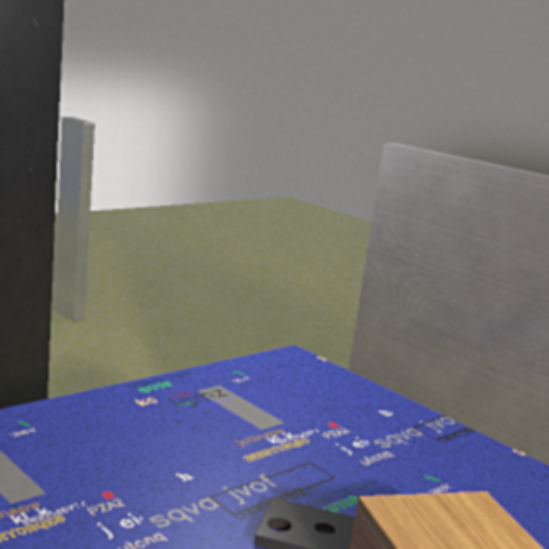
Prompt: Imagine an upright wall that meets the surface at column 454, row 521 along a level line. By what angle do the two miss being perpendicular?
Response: about 0 deg

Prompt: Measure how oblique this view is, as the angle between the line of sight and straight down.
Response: about 74 deg

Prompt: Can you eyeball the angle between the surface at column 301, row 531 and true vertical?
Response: about 90 deg

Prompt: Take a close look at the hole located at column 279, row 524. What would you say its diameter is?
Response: about 24 millimeters

